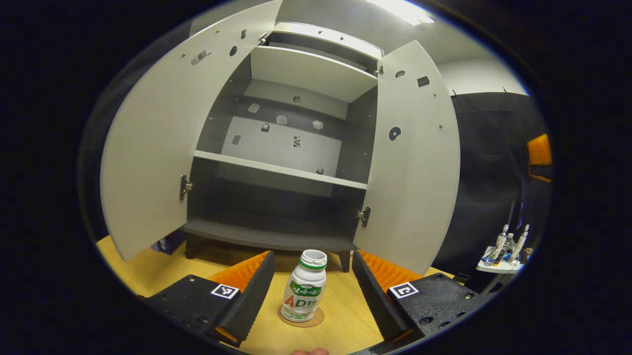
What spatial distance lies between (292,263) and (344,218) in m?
0.24

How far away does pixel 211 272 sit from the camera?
269 millimetres

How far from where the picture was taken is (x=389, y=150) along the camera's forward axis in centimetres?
36.8

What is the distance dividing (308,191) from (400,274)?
1.797 ft

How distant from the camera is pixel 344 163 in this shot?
2.038 ft

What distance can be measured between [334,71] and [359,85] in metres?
0.12

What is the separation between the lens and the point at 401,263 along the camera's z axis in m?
0.25

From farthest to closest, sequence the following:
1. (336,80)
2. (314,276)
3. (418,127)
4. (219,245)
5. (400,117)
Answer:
(336,80), (219,245), (400,117), (418,127), (314,276)

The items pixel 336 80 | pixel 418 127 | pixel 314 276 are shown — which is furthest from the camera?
pixel 336 80

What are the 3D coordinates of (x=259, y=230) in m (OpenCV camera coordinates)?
(-0.155, 0.162, 0.403)

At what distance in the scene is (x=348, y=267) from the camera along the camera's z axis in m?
0.44

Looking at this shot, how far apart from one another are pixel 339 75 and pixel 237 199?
2.164ft

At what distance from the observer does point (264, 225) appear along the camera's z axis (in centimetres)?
45.5

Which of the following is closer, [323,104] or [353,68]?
[353,68]

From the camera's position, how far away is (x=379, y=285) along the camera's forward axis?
0.08 m

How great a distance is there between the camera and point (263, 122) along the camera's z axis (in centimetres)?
58.3

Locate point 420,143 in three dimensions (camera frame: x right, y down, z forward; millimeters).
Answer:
(224, -89, 275)

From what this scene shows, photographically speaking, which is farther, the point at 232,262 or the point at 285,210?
the point at 285,210

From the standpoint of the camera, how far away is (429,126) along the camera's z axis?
0.25 meters

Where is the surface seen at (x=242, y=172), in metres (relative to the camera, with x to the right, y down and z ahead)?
(-0.268, -0.031, 0.540)

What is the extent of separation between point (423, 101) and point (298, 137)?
0.49 m

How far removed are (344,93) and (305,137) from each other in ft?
0.96

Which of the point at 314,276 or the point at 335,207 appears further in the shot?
the point at 335,207
